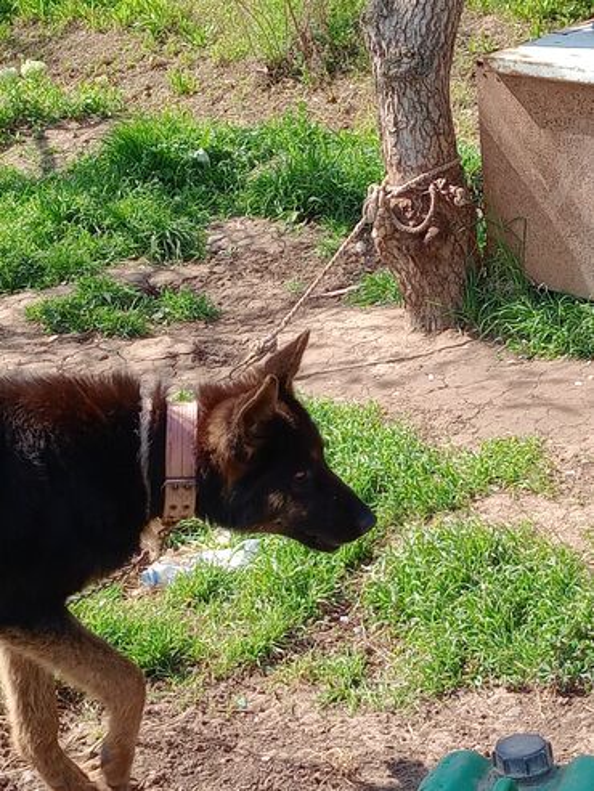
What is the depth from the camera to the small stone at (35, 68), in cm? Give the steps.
Opposite edges: (19, 71), (47, 66)
Physical size across the line of sight ≈ 24.0 cm
Size in pixels = √((47 − 19)² + (71 − 66)²) = 28 px
Focal length ≈ 1440 px
Depth = focal length × physical size ÷ size in pixels = 1440 × 24.0 ÷ 28 = 1234.3 cm
